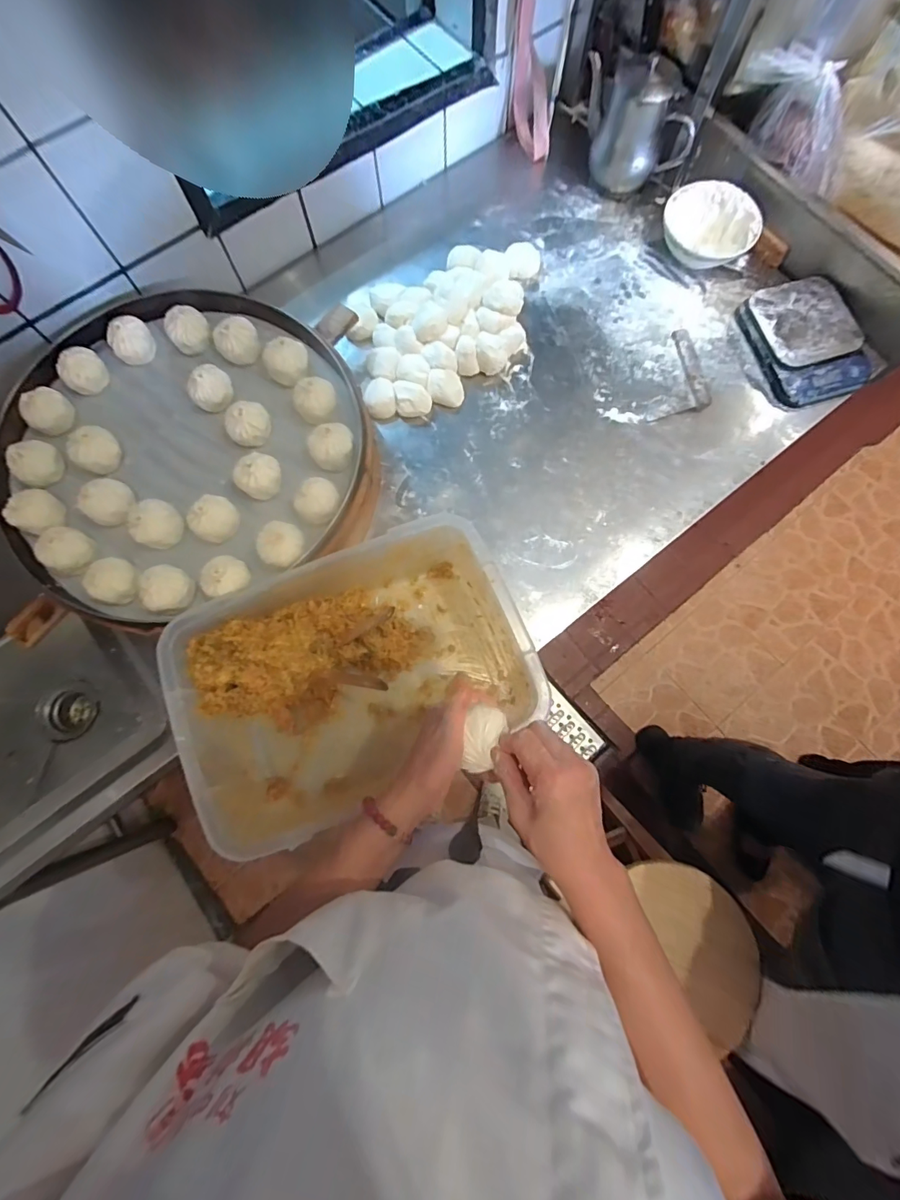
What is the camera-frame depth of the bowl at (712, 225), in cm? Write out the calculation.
Edge pixels: (662, 225), (763, 225)
Actual size across the view ≈ 17.4 cm
Size in pixels = 763 − 662 = 101 px
Focal length ≈ 450 px
Depth = focal length × actual size ÷ size in pixels = 450 × 17.4 ÷ 101 = 77.5 cm
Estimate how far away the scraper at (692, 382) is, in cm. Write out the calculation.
Edge pixels: (677, 329), (677, 415)
Actual size across the view ≈ 14.0 cm
Size in pixels = 415 − 329 = 86 px
Depth = focal length × actual size ÷ size in pixels = 450 × 14.0 ÷ 86 = 73.3 cm
